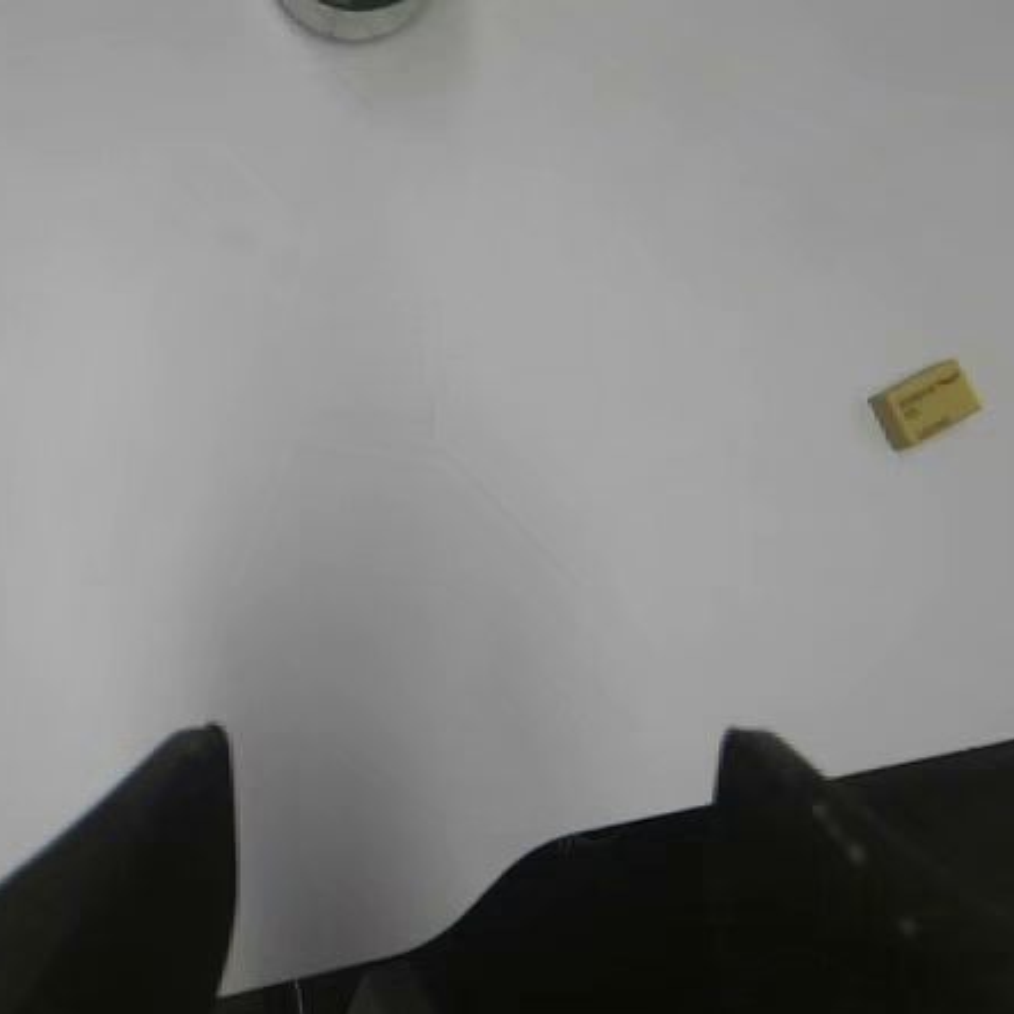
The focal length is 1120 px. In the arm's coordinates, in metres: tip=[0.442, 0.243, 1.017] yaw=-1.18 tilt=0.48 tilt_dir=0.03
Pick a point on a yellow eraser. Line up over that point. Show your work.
Yellow eraser: pixel (937, 399)
Where the gripper would land: (316, 669)
Error right in the picture ≈ 0.214 m
Error up in the picture ≈ 0.095 m
Picture right, in the arm's axes = (cos(yaw), sin(yaw)) = (cos(-1.18), sin(-1.18)) = (0.381, -0.925)
Picture up, in the arm's axes = (-sin(yaw), cos(yaw)) = (0.925, 0.381)
Move = error right × picture right + error up × picture up = 0.214 × (0.381, -0.925) + 0.095 × (0.925, 0.381) = (0.169, -0.162) m
Goal = tip + move = (0.442, 0.243) + (0.169, -0.162) = (0.611, 0.081) m
Length of the move = √(0.169² + (-0.162)²) = 0.234 m
Lined up to begin with (within 0.02 m)? 0.234 ≥ 0.02, so no
